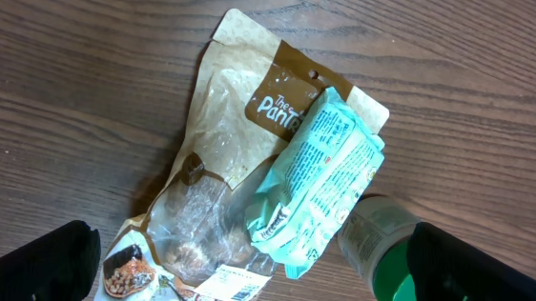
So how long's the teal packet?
It's about 0.117 m long.
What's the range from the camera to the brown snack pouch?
Somewhere near 0.213 m.
